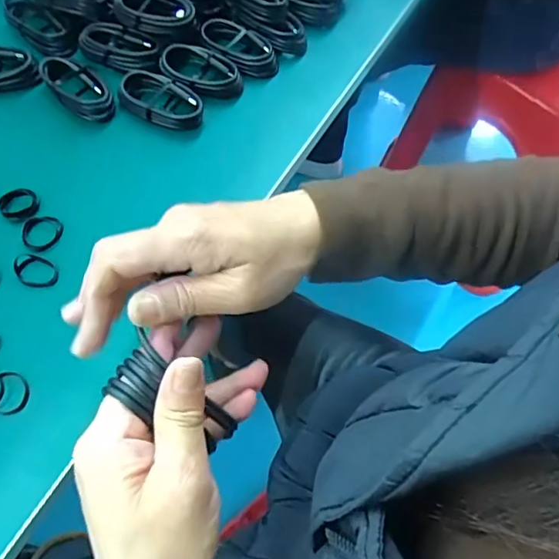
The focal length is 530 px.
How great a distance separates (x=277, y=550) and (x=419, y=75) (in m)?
0.83

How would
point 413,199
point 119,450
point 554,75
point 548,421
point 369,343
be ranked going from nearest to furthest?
point 548,421
point 119,450
point 413,199
point 369,343
point 554,75

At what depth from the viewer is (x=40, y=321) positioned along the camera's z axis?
1.211 feet

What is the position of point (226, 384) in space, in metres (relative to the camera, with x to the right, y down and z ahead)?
(-0.028, 0.055, 0.280)

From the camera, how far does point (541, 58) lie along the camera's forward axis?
0.86 meters

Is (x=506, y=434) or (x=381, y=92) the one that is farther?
(x=381, y=92)

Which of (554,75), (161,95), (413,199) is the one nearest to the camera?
(413,199)

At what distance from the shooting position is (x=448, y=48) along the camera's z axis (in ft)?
2.77

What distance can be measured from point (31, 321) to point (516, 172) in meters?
0.33

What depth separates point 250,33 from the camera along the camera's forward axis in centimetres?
46.3

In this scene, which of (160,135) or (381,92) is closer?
(160,135)

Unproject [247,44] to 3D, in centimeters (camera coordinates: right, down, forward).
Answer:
(-2.9, -21.2, 47.5)

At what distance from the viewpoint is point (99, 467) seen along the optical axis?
22.5 cm

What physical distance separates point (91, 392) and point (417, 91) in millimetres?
847

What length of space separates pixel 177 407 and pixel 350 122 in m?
1.01

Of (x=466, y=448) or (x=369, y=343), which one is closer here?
(x=466, y=448)

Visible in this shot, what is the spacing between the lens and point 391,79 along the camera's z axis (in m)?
0.99

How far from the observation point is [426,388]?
219mm

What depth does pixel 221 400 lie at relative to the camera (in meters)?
0.28

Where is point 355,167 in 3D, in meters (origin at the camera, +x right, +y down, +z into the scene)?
(0.178, -0.264, 1.248)

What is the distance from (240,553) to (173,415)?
0.795 ft

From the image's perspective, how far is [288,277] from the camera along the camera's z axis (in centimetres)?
27.4

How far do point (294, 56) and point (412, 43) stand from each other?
1.511 ft
